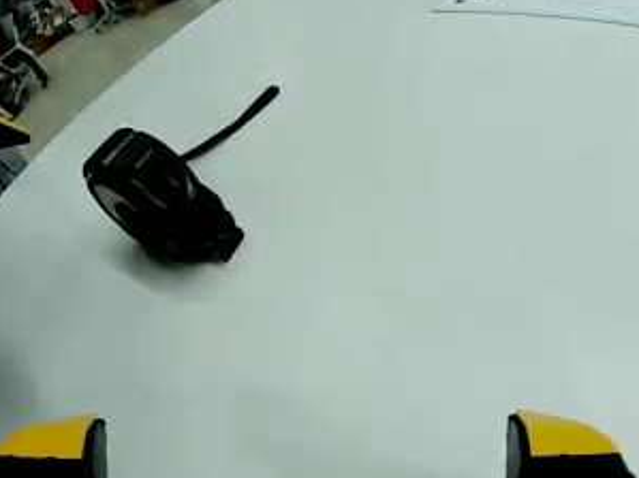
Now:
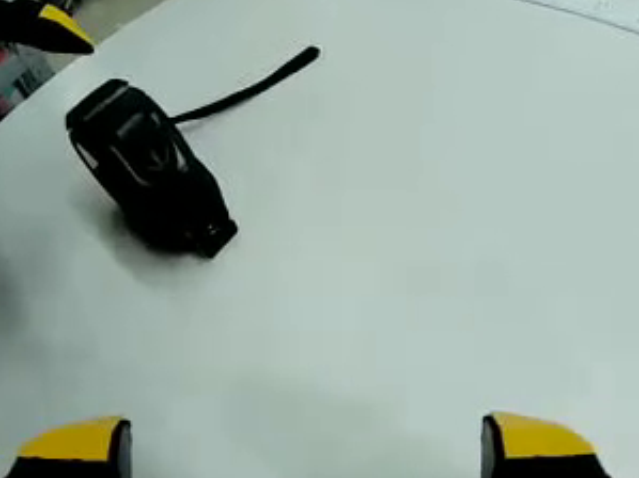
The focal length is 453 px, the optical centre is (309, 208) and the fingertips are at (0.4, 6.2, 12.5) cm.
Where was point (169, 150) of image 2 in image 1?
[181, 175]
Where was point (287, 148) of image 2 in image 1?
[268, 180]
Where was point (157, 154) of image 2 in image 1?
[173, 178]
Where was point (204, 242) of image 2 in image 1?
[219, 248]
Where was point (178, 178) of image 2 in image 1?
[187, 202]
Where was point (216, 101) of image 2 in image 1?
[196, 146]
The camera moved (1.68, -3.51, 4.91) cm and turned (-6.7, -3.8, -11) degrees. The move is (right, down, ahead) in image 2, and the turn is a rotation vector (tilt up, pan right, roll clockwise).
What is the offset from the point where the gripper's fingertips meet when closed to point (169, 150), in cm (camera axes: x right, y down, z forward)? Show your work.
Match in image 1: (181, 175)
Lens distortion: small
Without the rotation = (181, 175) rotated by (6.7, 3.8, 11) degrees = (224, 101)
Shift in x = 224 - 169 = 55 px
Pixels from centre = 224 - 309 = -85 px
Depth = (focal length × move right - pixels from centre × move ahead) / shift = (453 × 1.68 - (-85) × 4.91) / 55 = (761.04 - (-417.35)) / 55 = 1178.39 / 55 = 21.4 cm
Right of the camera ≈ -6.9 cm
Down from the camera ≈ -2.9 cm
Offset = (right, down, depth) - fingertips = (-6.9, -2.9, 21.4) - (0.4, 6.2, 12.5) = (-7.3, -9.1, 8.9) cm
Between the fingers? no
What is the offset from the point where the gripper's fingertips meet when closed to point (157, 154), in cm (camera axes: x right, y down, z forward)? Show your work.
Match in image 1: (173, 178)
Lens distortion: small
Without the rotation = (173, 178) rotated by (6.7, 3.8, 11) degrees = (216, 103)
Shift in x = 216 - 157 = 59 px
Pixels from centre = 216 - 309 = -93 px
Depth = (focal length × move right - pixels from centre × move ahead) / shift = (453 × 1.68 - (-93) × 4.91) / 59 = (761.04 - (-456.63)) / 59 = 1217.67 / 59 = 20.6 cm
Right of the camera ≈ -7.3 cm
Down from the camera ≈ -2.6 cm
Offset = (right, down, depth) - fingertips = (-7.3, -2.6, 20.6) - (0.4, 6.2, 12.5) = (-7.7, -8.8, 8.1) cm
Between the fingers? no
